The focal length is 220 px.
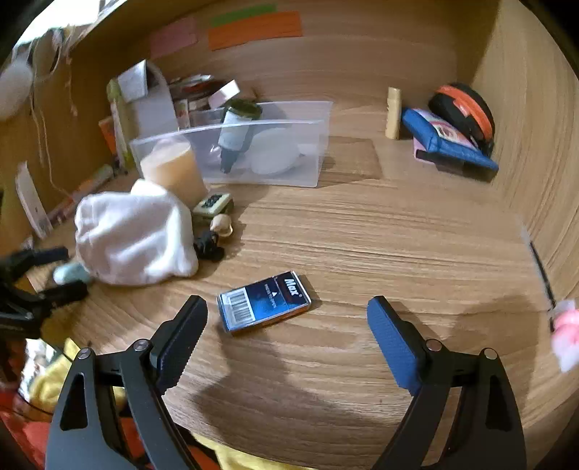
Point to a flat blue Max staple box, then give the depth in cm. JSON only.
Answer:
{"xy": [264, 307], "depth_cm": 11.8}

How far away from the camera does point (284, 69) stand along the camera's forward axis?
0.35 metres

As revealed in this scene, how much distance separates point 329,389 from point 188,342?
0.224ft

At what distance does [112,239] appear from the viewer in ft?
0.41

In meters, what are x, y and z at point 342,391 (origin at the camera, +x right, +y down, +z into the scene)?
(0.027, 0.071, 0.086)

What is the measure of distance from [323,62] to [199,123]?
0.27 metres

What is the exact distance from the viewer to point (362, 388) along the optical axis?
0.281 ft

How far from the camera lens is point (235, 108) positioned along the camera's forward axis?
0.626ft

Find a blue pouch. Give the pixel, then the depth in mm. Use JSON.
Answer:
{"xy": [445, 145], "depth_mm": 211}

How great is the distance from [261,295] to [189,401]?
0.07 meters

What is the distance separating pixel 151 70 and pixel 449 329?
0.52m

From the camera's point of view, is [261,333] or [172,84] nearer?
[261,333]

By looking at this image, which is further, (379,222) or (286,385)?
(379,222)

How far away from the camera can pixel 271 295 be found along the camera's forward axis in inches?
4.88

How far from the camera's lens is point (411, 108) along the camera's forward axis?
1.107 feet

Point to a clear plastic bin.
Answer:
(253,145)

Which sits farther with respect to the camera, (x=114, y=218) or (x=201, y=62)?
(x=201, y=62)

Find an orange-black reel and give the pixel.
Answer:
[466, 109]

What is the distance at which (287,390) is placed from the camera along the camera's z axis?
9.0 cm

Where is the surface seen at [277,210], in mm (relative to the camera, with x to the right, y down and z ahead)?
(-7, -27, 202)

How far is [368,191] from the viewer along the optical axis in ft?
0.71
